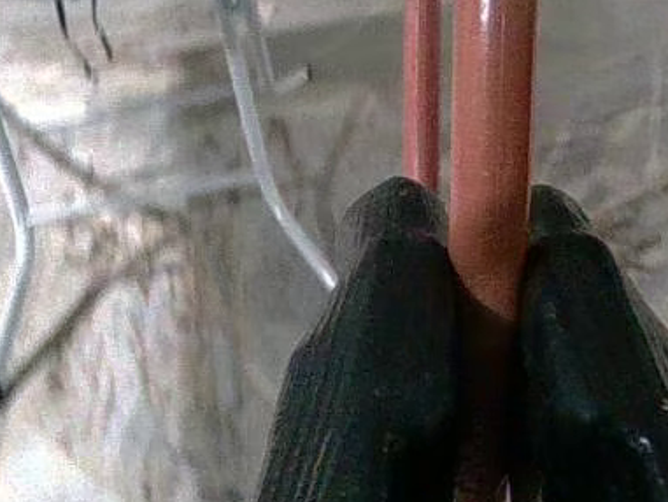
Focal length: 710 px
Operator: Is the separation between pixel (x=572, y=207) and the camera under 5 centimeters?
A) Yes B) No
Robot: B)
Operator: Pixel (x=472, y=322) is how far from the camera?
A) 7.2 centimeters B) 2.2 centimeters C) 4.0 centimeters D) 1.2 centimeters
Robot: A)
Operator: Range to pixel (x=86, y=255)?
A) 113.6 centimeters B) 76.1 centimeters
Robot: A)
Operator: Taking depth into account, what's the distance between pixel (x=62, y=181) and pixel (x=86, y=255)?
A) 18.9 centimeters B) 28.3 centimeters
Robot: A)
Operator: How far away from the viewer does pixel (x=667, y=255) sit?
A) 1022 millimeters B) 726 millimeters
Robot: A)
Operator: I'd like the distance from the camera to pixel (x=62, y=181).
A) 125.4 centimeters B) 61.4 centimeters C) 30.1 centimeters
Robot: A)
